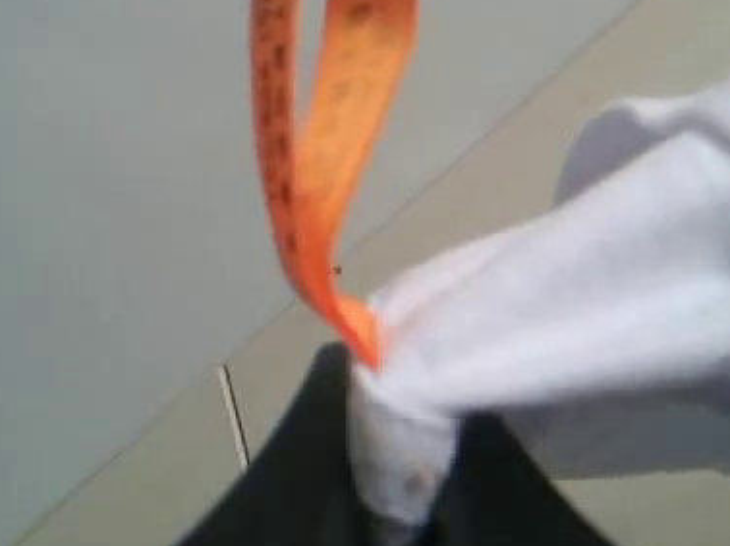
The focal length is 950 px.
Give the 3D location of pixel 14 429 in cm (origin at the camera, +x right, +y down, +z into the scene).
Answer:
(-27.6, 12.1, 78.1)

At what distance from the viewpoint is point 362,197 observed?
683mm

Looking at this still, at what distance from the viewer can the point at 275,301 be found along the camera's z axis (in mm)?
753

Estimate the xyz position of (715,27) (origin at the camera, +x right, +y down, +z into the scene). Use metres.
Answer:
(0.216, -0.151, 0.572)

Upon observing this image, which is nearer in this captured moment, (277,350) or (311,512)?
(311,512)

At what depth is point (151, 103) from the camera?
591 millimetres

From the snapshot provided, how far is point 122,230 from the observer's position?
25.97 inches

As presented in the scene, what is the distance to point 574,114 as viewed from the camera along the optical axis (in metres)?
0.625

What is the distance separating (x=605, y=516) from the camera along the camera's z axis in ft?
1.728

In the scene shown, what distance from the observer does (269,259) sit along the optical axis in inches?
28.19

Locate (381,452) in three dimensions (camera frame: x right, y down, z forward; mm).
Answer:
(2, 17, 94)

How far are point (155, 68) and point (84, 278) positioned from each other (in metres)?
0.183

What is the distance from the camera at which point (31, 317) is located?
0.697m

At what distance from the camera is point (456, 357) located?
0.105 metres

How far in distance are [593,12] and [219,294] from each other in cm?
34.4

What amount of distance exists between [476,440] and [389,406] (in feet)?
0.036

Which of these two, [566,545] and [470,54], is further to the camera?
[470,54]

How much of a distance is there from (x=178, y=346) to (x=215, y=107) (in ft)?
0.767

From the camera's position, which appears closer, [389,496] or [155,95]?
[389,496]

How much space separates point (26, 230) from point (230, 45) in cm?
19.1

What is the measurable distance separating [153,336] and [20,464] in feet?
0.564
